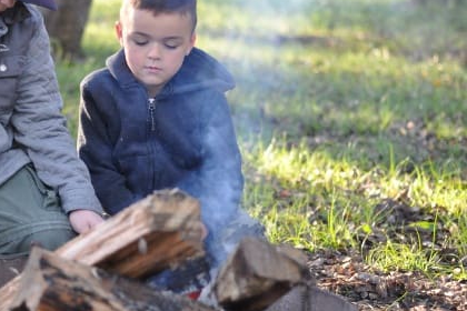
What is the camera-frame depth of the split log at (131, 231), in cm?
209.6
